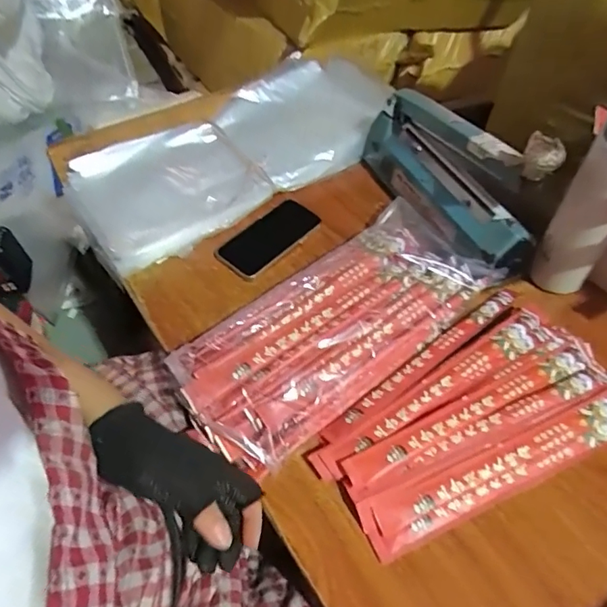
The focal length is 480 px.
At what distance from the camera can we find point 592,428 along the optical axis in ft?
1.597

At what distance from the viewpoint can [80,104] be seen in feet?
3.573

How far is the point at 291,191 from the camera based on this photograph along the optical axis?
2.295ft

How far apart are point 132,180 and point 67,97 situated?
604 mm

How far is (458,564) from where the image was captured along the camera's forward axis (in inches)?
16.76

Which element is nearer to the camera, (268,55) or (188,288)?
(188,288)

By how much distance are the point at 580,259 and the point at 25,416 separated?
1.861 feet

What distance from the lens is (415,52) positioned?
1264 mm

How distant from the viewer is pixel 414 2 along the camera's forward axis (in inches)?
47.73

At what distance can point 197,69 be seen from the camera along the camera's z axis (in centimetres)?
149.8

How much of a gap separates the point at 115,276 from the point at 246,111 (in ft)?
1.158

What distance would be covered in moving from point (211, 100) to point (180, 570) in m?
0.688

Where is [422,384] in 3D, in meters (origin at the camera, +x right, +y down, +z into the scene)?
(0.127, 0.087, 0.510)

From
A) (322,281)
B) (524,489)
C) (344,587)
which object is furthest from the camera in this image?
(322,281)

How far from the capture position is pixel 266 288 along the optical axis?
0.597 metres

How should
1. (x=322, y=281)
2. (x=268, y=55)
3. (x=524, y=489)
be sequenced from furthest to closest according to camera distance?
1. (x=268, y=55)
2. (x=322, y=281)
3. (x=524, y=489)

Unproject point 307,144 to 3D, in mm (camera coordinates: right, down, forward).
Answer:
(7, -244, 732)

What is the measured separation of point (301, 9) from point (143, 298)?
0.839 metres

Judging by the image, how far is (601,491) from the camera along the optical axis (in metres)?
0.462

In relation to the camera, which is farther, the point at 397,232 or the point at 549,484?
the point at 397,232

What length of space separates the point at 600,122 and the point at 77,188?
2.200ft

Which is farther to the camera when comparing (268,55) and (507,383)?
(268,55)

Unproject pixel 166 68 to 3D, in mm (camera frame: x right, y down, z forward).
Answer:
(-482, -827, 1681)
